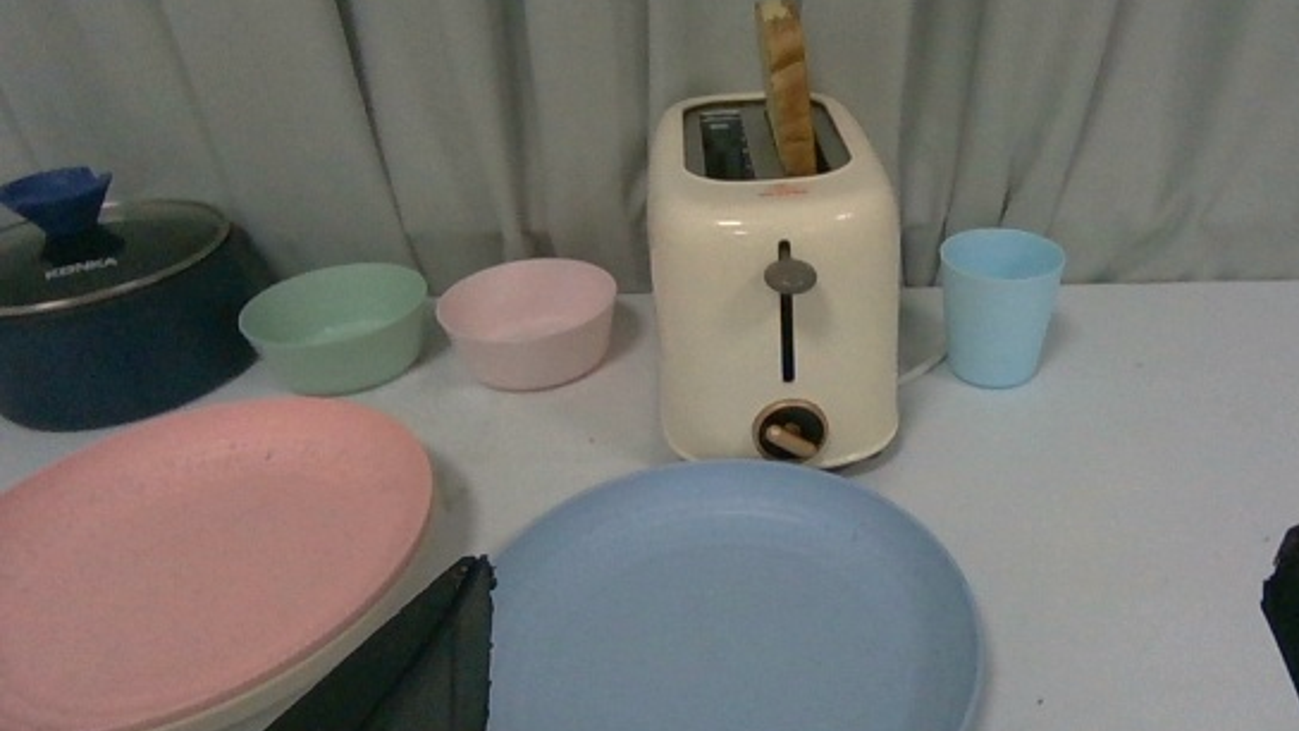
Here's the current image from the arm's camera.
If someone accidentally deleted half the image and the part of the pink plate at (x=194, y=564) vanished, which half went, left or right?
Answer:
left
Does a rightward nudge carry the pink plate at (x=194, y=564) toward the centre or away from the centre of the image?
Answer:
toward the centre
